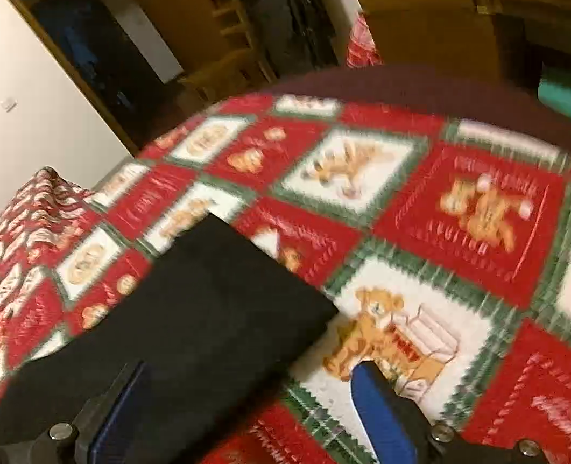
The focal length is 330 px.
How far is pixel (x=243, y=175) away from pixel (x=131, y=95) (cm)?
389.3 centimetres
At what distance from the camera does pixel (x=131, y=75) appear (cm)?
331.7 centimetres
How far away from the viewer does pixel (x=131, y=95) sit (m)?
3.384 metres
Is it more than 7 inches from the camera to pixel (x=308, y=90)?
yes
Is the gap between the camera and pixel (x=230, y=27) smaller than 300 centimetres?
yes
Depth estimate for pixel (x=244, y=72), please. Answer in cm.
175.2 centimetres
